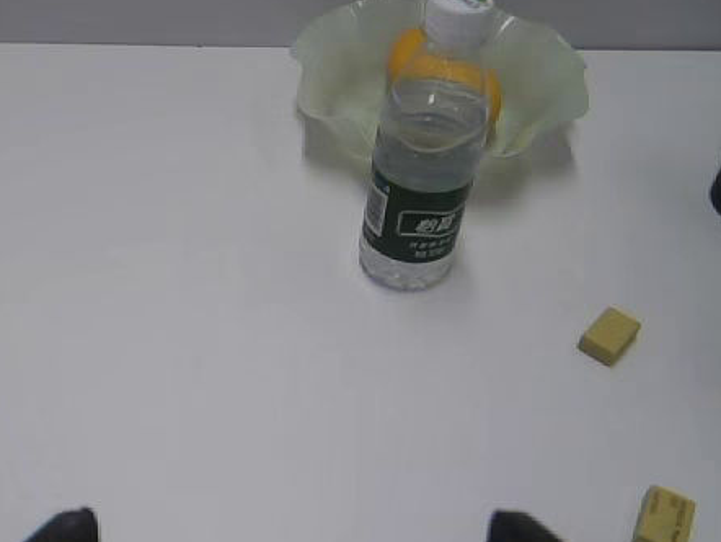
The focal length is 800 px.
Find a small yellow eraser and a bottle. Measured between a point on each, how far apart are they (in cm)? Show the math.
Small yellow eraser: at (667, 513), depth ≈ 38.6 cm
Bottle: at (431, 133), depth ≈ 42.2 cm
Difference across the image ≈ 21.9 cm
Depth difference = 42.2 − 38.6 = 3.6 cm
Straight-line distance = √(difference across the image² + depth difference²) = √(21.9² + 3.6²) = 22.2 cm
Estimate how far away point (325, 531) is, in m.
0.388
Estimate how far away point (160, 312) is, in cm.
48.3
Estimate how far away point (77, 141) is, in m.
0.598
